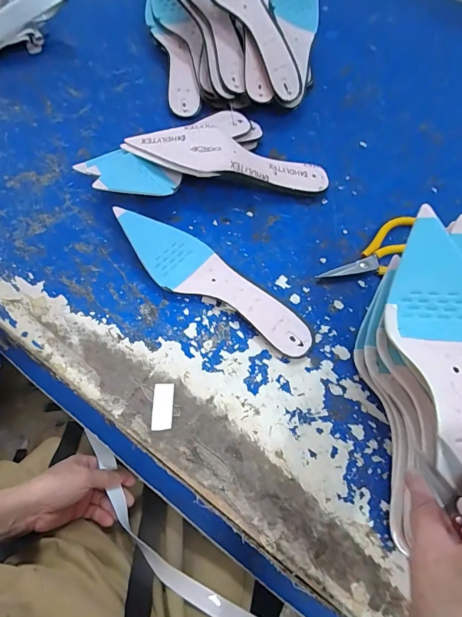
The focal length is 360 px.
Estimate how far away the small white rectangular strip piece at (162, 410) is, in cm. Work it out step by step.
Edges: (164, 383), (160, 431)
Physical span ≈ 4.8 cm
Span in pixels = sqrt((164 - 160)^2 + (431 - 383)^2) = 48 px
Depth = focal length * physical span / span in pixels = 360 * 4.8 / 48 = 36.0 cm
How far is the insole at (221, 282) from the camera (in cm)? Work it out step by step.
Edges: (122, 230), (311, 334)
Physical span ≈ 23.9 cm
Span in pixels = sqrt((311 - 122)^2 + (334 - 230)^2) = 216 px
Depth = focal length * physical span / span in pixels = 360 * 23.9 / 216 = 39.8 cm
